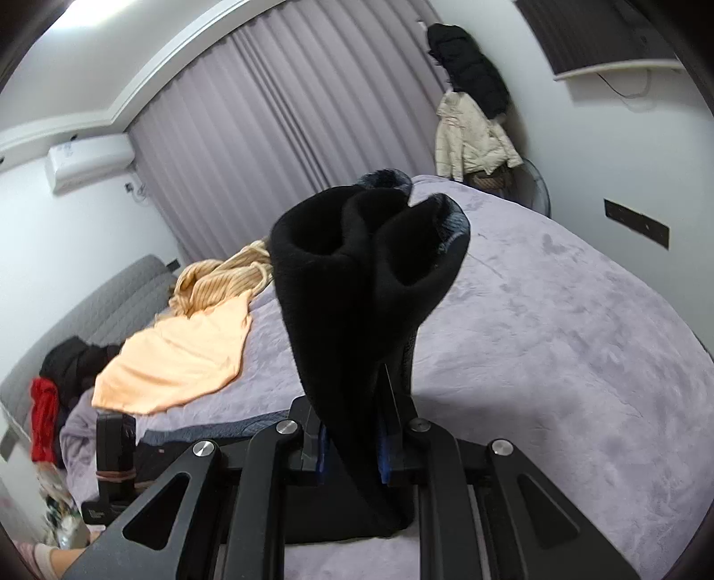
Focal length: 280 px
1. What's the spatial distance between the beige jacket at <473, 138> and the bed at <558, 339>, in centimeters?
166.1 cm
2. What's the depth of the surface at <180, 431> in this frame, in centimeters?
39.8 cm
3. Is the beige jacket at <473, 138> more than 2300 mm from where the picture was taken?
No
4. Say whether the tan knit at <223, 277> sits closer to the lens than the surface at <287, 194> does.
Yes
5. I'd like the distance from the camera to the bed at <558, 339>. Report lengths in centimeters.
22.9 cm
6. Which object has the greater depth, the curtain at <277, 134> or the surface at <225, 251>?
The surface at <225, 251>
